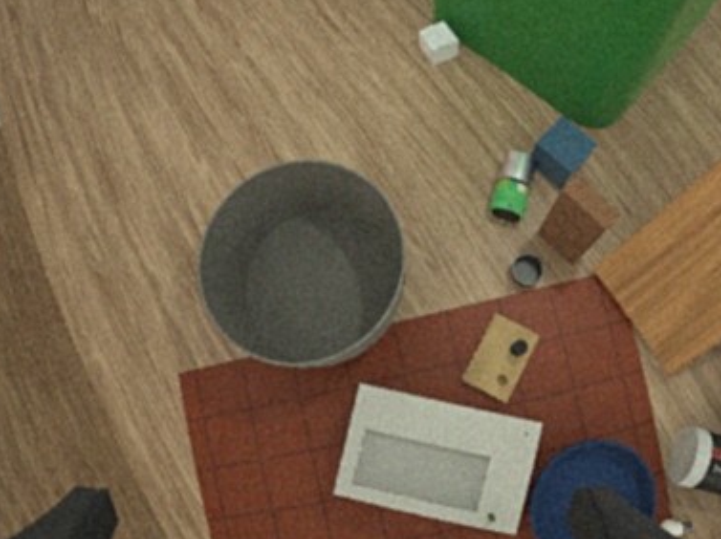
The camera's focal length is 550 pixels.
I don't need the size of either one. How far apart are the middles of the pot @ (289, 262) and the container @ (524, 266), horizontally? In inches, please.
7.6 in
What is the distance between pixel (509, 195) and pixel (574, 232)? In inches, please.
2.9 in
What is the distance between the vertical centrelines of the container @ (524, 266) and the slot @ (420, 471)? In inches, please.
7.9 in
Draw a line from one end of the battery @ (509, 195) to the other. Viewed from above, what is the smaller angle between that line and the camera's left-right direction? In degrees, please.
71 degrees
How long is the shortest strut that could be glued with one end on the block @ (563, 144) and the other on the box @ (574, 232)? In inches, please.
1.4 in
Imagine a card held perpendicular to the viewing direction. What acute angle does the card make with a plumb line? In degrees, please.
74 degrees
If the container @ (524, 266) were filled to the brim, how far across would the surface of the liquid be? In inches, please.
1.1 in
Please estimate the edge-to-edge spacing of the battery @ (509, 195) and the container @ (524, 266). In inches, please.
1.3 in
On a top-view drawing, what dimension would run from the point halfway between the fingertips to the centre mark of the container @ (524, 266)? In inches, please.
7.2 in
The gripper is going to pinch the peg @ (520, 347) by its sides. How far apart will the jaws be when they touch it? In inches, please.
0.5 in
